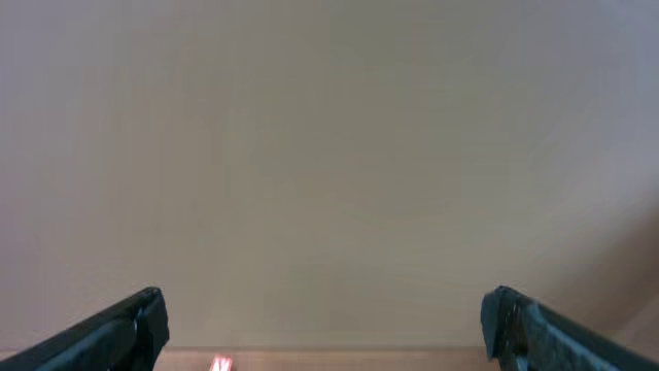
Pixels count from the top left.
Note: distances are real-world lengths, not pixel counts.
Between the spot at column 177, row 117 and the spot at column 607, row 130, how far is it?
Approx. 629 mm.

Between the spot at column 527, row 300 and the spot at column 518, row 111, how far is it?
Approx. 469 mm.

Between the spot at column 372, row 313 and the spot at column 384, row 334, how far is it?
Approx. 82 mm.

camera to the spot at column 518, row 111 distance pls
Approx. 474 mm.

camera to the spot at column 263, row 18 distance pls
Approx. 360 mm.

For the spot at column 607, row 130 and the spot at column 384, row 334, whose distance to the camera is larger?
The spot at column 384, row 334.

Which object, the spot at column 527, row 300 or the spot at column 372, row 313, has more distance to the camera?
The spot at column 372, row 313.

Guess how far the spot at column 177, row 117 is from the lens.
Approx. 398 mm.

